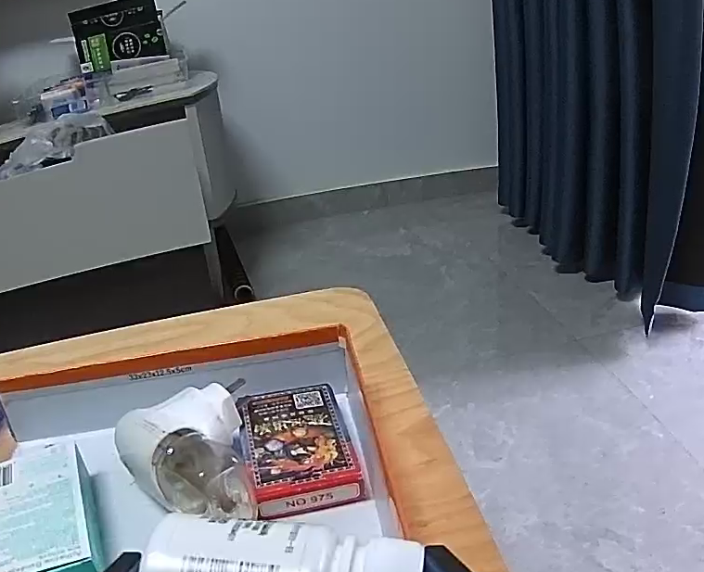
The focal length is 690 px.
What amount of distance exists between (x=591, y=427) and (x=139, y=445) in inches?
31.22

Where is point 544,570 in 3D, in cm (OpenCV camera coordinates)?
(23.1, 32.1, 73.5)

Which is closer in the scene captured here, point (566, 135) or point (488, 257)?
point (566, 135)

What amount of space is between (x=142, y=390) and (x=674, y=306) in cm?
103.9

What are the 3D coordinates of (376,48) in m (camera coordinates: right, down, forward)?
(0.066, -0.572, 1.594)

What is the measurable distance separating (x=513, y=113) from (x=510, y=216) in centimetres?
28.1

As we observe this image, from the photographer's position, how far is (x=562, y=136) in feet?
4.39

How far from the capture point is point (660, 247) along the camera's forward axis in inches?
42.70

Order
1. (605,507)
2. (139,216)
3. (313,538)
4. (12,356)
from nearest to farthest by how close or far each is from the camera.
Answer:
1. (313,538)
2. (12,356)
3. (605,507)
4. (139,216)

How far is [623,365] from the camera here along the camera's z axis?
109.4 centimetres

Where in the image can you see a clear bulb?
(184, 446)

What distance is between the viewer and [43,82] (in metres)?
1.42

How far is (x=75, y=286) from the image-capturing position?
1519mm

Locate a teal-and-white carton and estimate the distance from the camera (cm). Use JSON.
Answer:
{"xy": [31, 525], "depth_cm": 29.4}

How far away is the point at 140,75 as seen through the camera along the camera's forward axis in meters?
1.32

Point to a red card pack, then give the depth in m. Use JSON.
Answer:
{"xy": [300, 460], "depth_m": 0.345}

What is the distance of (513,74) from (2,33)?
1143 millimetres

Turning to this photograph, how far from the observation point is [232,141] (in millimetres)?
1623

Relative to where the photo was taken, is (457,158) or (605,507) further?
(457,158)

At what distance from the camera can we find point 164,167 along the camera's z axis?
44.88 inches
